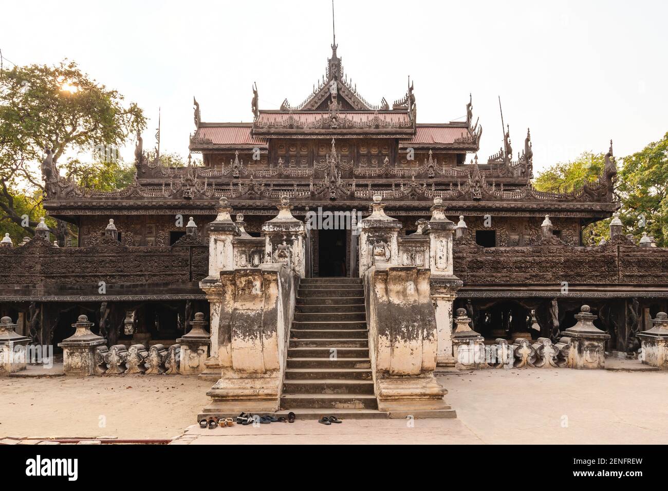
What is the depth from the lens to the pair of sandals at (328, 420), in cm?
547.3
